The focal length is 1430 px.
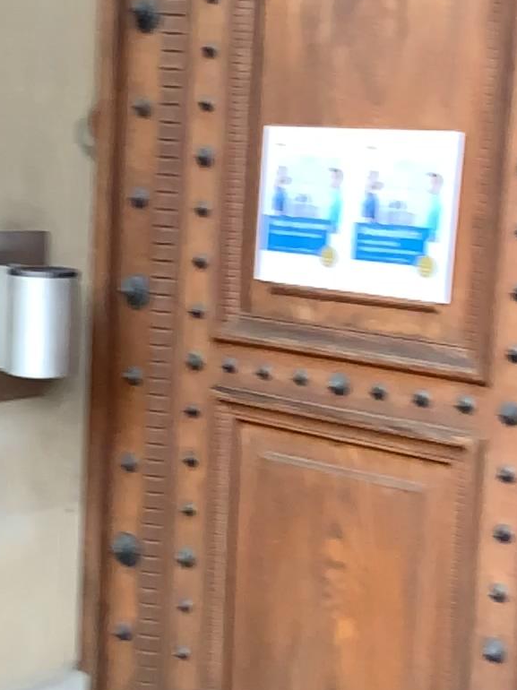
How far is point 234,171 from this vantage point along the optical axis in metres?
2.84

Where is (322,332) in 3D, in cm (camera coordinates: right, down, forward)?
(12, -2, 276)

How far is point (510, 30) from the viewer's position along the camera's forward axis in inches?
97.0

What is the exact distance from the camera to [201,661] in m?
3.01

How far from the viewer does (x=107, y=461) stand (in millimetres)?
3021

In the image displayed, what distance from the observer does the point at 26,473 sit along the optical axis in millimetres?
2967

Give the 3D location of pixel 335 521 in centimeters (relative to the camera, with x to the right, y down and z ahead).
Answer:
(15, 34, 276)

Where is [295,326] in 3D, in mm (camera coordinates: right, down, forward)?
(70, -36, 2792)

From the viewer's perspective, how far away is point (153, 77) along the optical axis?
2.93 metres

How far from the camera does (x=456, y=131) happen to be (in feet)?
8.33

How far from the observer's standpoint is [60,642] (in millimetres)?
3108

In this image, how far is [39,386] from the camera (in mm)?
2889
